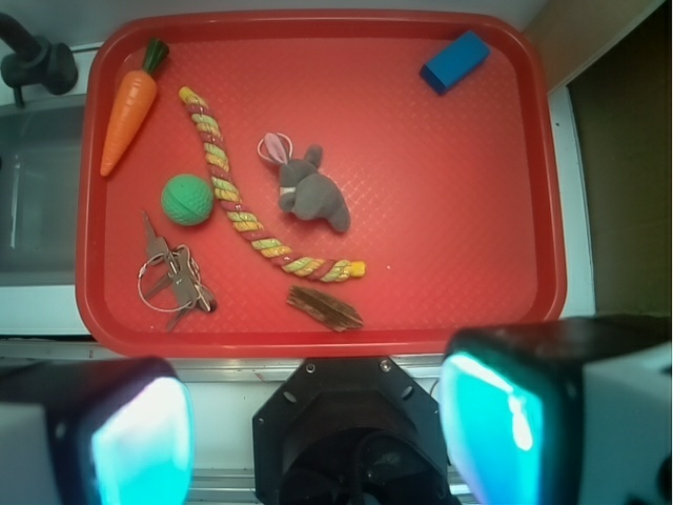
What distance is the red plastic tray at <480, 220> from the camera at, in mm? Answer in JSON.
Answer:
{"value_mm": 303}
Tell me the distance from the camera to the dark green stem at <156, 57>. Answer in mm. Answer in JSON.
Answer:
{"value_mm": 296}
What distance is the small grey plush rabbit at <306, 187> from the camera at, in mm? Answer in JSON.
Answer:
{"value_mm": 264}
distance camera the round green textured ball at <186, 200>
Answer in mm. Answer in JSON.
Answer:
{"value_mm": 265}
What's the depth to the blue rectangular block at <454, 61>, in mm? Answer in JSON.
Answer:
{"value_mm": 303}
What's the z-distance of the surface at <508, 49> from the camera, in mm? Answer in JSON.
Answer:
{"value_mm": 310}
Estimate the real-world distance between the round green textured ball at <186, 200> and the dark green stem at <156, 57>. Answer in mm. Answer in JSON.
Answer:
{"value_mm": 144}
